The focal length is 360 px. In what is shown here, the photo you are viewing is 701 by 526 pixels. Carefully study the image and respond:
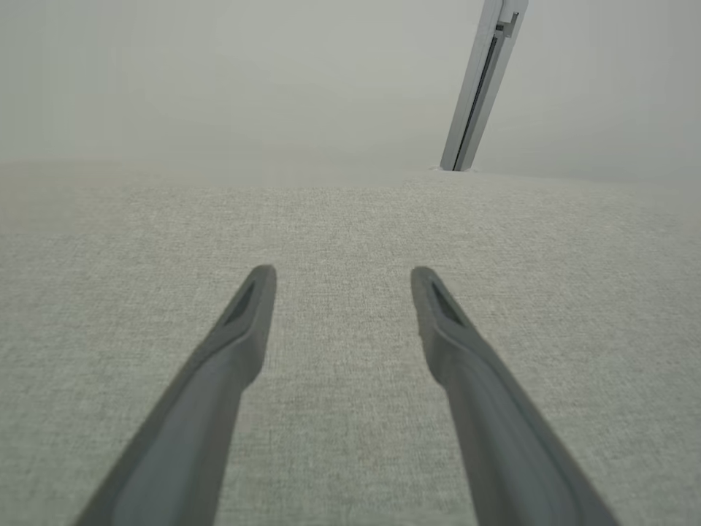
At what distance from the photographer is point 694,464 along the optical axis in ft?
0.48

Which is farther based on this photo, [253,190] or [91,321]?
[253,190]

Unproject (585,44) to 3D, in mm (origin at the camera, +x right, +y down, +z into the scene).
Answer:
(389, -361, 560)

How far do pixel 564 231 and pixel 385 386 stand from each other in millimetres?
209

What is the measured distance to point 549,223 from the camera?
0.29 m

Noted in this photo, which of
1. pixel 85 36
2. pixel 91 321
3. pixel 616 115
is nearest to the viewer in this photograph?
pixel 91 321

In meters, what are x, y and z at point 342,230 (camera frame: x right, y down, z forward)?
(-0.004, -0.024, 0.255)

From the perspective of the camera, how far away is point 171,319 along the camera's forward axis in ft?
0.59

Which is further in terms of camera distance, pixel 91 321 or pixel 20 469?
pixel 91 321

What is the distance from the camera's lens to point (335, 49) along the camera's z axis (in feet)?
1.78

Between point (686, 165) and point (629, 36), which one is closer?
point (629, 36)

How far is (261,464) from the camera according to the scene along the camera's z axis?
5.28 inches

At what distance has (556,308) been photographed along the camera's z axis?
209mm

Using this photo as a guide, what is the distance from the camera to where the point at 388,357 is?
173 mm

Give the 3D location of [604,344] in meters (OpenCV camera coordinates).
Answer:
(0.138, 0.044, 0.191)

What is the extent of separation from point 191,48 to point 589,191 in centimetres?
56.8

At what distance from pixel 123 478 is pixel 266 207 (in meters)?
0.23

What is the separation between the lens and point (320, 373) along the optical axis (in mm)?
164

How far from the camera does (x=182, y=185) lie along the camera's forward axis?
297 millimetres

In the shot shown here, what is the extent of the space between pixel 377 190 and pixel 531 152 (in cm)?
51.4

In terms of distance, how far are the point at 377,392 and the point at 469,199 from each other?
0.692ft

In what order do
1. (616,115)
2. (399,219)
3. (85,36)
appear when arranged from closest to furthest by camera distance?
(399,219), (85,36), (616,115)

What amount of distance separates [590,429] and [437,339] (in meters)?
0.13
